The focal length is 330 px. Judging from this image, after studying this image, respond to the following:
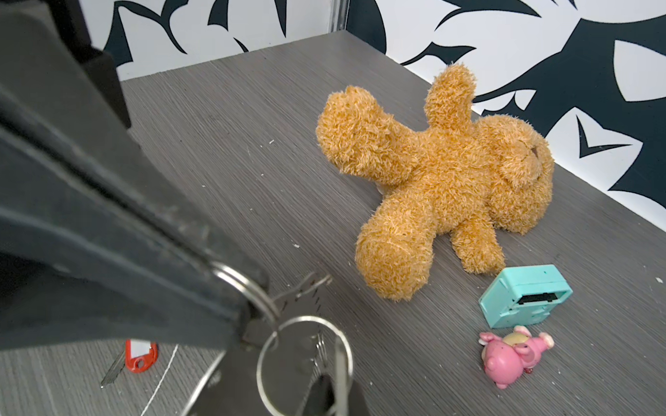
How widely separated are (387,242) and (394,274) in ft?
0.087

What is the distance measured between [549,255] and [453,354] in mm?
202

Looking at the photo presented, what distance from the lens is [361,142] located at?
29.3 centimetres

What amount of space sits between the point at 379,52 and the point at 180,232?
75.7 centimetres

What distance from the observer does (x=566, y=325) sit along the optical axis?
348 millimetres

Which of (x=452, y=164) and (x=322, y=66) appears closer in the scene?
(x=452, y=164)

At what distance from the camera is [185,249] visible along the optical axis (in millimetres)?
65

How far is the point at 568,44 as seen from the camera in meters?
0.512

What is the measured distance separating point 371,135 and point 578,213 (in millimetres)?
374

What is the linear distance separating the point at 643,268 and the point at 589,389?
0.213 meters

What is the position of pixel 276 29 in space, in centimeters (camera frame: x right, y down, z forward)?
(-12.8, -37.3, 73.7)

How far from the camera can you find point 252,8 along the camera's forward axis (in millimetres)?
675

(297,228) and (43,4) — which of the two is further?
(297,228)

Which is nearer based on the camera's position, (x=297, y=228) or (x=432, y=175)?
(x=432, y=175)

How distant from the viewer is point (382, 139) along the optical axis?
29.9cm

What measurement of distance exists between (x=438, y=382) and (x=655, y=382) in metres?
0.226

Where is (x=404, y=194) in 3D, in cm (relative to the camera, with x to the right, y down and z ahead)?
(7.4, -1.2, 33.8)

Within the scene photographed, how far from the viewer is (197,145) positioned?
45.3 cm

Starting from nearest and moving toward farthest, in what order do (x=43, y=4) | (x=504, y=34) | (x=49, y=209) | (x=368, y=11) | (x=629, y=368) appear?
1. (x=49, y=209)
2. (x=43, y=4)
3. (x=629, y=368)
4. (x=504, y=34)
5. (x=368, y=11)

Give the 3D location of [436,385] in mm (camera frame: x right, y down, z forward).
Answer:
(92, 148, 290)

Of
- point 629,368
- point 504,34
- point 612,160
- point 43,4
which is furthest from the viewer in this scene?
point 504,34

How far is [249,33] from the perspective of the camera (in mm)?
704

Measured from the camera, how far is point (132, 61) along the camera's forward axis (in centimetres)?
58.6
